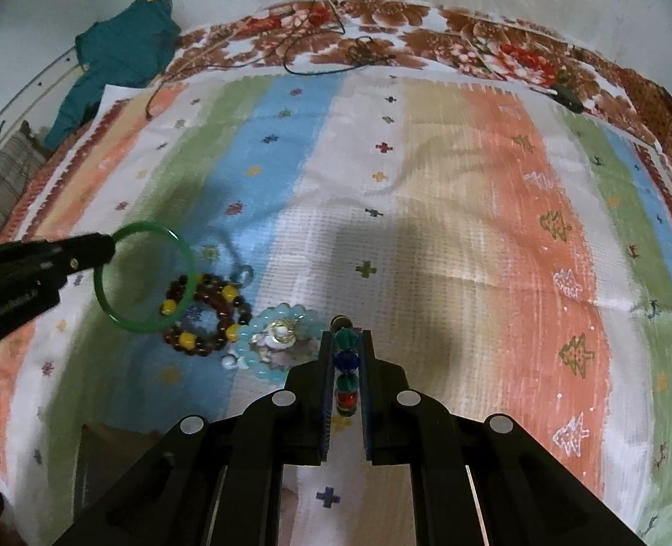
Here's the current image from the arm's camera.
Give a pixel on a striped cloth, and its distance along the optical axis in metres. column 448, row 198, 0.264 meters
Estimate the distance between the camera and pixel column 158, row 424. 0.186 meters
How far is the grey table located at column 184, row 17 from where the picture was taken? not in view
From the camera's point of view, is the floral sheet located at column 448, row 29 or pixel column 167, row 364 farther away? the floral sheet located at column 448, row 29
